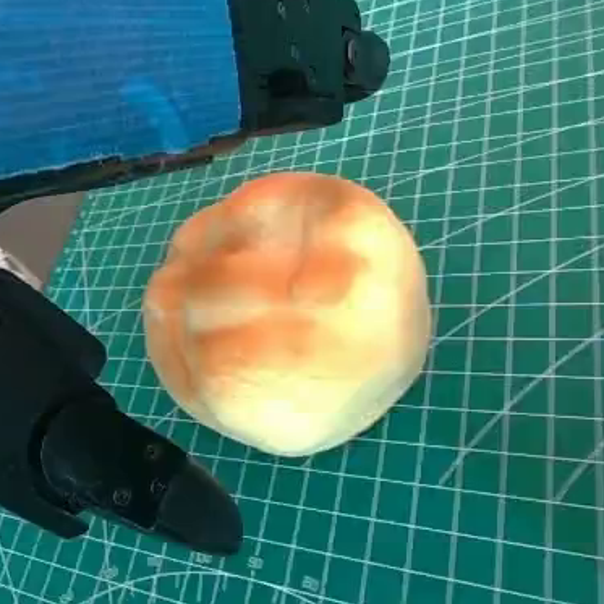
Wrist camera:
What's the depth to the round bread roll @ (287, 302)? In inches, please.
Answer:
Approx. 5.7 inches.
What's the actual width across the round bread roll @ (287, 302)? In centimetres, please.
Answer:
Approx. 7.2 centimetres.
